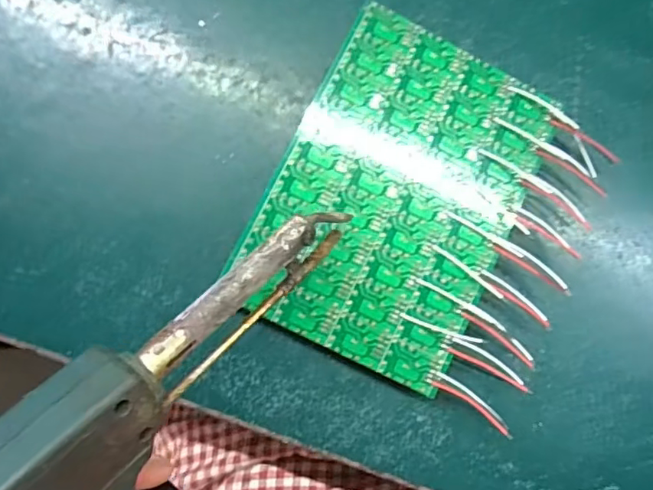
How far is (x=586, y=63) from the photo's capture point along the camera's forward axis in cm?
29.5

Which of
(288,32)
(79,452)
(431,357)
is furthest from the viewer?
(288,32)

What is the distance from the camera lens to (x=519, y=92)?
0.913 ft

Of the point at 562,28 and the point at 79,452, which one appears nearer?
the point at 79,452

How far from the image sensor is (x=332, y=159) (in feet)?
0.890

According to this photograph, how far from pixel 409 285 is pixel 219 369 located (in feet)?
0.340

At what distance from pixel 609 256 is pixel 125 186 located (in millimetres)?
258

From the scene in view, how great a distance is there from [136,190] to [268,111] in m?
0.078

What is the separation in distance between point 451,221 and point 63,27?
0.218 metres

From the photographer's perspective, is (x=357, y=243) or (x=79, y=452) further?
(x=357, y=243)

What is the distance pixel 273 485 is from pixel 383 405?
13.1cm

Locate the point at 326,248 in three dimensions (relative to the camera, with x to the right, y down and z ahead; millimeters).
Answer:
(1, 2, 236)

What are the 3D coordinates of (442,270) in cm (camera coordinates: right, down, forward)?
(5.9, 1.3, 26.8)

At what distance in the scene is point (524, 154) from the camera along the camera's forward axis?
10.83 inches

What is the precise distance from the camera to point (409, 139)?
0.274 meters

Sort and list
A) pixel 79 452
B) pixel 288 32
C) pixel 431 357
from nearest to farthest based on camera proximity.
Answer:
pixel 79 452 → pixel 431 357 → pixel 288 32

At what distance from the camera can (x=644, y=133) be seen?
292 mm

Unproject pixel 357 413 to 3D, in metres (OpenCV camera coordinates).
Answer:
(0.016, 0.086, 0.273)

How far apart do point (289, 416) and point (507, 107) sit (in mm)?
195

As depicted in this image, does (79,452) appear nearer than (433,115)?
Yes

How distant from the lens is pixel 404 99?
0.903ft

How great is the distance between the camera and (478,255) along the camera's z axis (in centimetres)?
26.9

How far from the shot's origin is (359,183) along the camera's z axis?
271mm
